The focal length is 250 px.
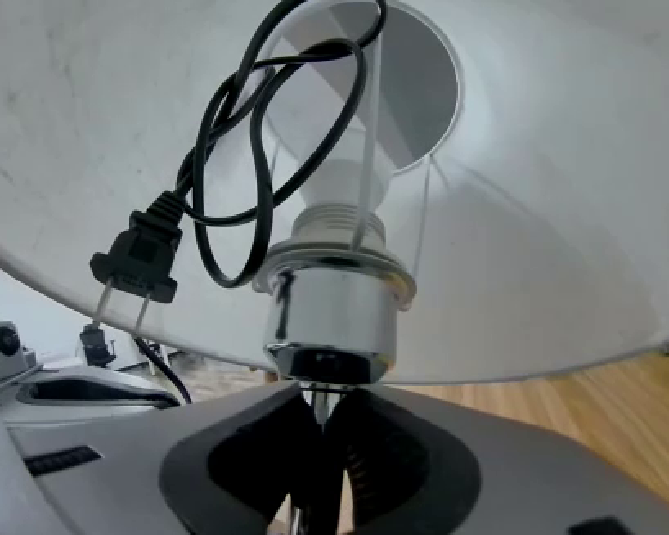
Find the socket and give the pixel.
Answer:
[329, 319]

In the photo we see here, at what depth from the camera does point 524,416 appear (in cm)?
40.5

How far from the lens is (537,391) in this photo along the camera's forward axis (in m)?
0.464

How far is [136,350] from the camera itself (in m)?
4.591

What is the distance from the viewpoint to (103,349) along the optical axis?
156.24 inches
